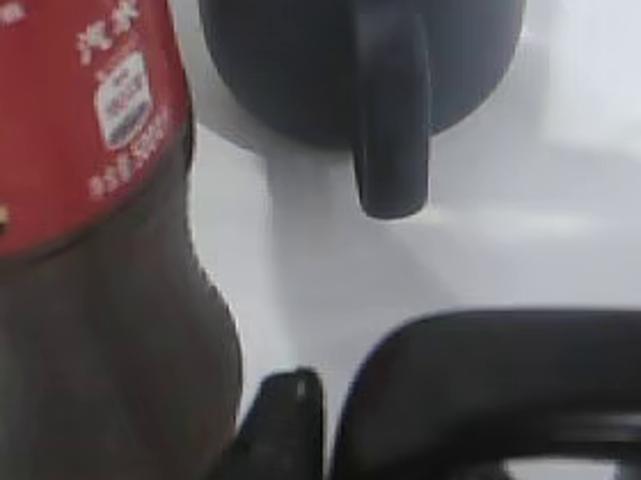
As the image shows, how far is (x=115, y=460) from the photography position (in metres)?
0.213

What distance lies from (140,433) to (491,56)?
14.1 cm

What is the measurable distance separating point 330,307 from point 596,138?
0.090 metres

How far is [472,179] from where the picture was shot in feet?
0.985

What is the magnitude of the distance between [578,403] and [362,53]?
0.168 metres

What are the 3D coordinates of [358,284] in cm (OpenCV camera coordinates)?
(0.9, 1.1, 28.1)

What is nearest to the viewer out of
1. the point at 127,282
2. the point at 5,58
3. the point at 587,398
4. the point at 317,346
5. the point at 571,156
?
the point at 587,398

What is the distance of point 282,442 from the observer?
101mm

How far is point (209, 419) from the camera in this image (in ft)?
0.758

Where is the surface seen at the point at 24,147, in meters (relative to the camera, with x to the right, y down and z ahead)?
(-0.037, -0.012, 0.141)

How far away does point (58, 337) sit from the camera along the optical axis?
17.8 centimetres

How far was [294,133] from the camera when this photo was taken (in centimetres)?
30.2

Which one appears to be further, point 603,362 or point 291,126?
point 291,126

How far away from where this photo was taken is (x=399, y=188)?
0.860 feet

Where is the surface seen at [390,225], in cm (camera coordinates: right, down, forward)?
(1.8, -0.4, 29.2)

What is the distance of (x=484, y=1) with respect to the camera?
279mm

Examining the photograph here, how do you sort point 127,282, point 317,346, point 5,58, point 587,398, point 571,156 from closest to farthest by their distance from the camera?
point 587,398, point 5,58, point 127,282, point 317,346, point 571,156

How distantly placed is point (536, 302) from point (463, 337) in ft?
0.610

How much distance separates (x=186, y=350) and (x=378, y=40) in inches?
3.20

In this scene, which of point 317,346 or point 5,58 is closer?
point 5,58

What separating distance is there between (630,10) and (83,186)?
0.767 ft

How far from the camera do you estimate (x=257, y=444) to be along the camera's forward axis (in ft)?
0.332

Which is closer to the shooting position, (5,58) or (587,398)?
(587,398)
